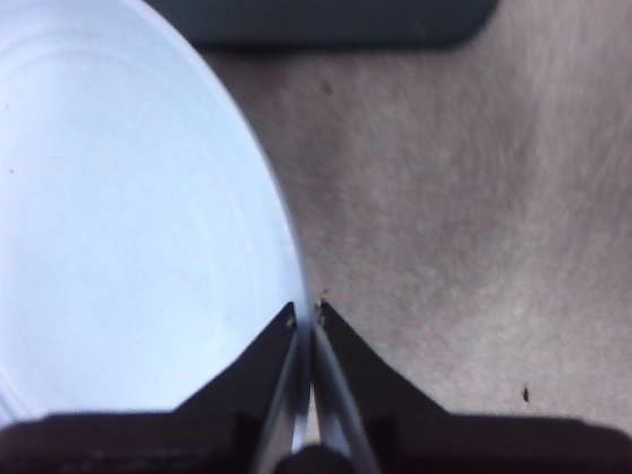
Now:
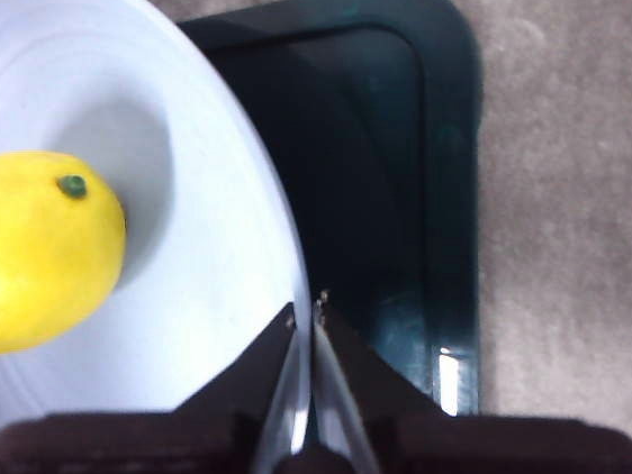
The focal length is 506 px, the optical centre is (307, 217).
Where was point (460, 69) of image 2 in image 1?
out of view
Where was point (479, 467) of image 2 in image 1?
on the gripper
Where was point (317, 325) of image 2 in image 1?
on the gripper
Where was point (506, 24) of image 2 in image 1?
out of view
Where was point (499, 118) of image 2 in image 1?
out of view
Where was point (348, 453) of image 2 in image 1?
on the gripper
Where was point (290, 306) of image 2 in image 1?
on the gripper
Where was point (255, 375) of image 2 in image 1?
on the gripper
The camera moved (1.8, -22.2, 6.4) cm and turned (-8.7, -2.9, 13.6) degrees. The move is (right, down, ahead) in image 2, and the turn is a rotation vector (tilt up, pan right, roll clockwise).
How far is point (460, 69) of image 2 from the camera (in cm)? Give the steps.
Same point in image 1: out of view, so can't triangulate
Estimated depth ≈ 12.0 cm
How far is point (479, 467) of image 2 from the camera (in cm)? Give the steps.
Same point in image 1: it moves with the camera, so can't triangulate
Estimated depth ≈ 5.3 cm
